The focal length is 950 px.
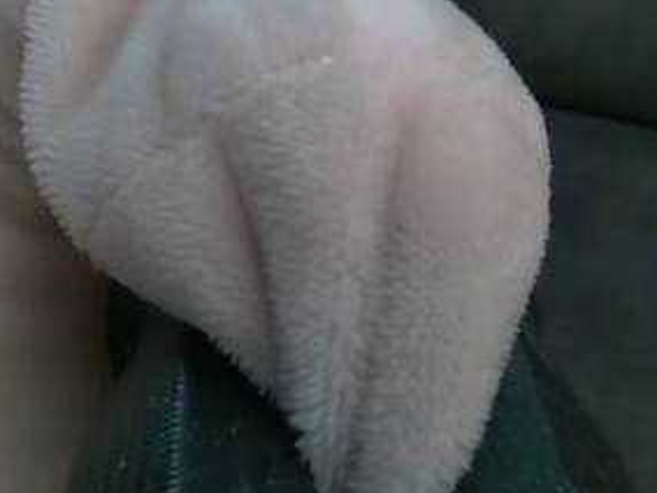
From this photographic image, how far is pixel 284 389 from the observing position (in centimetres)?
6.2

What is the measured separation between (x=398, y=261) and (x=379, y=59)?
0.046ft

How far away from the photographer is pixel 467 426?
6.2 cm

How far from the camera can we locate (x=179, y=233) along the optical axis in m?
0.065

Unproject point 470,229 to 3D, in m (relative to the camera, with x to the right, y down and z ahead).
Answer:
(0.009, -0.001, 0.062)

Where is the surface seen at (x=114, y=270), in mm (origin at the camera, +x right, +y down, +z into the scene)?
(-17, 2, 71)

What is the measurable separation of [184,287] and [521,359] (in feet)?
0.081

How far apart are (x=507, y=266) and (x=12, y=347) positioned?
5.5cm

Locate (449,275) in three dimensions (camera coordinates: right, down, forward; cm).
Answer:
(0.8, 0.2, 6.2)

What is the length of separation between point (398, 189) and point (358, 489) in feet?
0.063

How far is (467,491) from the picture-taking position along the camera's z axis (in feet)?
0.199

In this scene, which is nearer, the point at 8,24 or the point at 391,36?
the point at 391,36

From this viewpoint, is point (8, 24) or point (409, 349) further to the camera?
point (8, 24)

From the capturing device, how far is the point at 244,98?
0.063m

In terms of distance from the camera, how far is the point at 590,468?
6.3 cm

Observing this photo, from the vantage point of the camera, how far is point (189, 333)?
0.227ft

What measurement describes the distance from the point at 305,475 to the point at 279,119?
0.075 ft

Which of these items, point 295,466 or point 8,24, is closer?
point 295,466

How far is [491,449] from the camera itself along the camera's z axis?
0.206 feet

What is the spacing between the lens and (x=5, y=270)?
0.321 ft

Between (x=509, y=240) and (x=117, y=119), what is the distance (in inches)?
1.24
